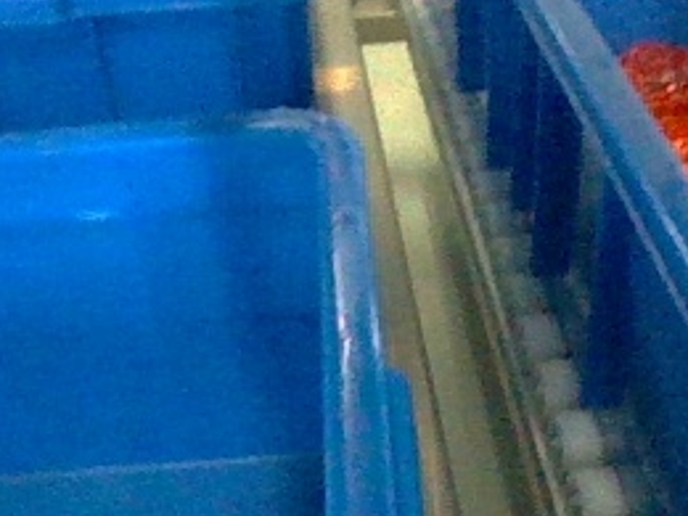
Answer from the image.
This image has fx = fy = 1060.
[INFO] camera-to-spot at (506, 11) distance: 55 cm.
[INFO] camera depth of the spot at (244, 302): 40 cm.
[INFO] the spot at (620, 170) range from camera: 36 cm.
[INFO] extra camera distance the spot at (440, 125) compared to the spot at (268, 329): 33 cm.
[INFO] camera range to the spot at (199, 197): 37 cm.
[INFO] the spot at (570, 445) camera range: 48 cm.
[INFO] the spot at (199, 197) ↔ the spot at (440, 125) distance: 39 cm.
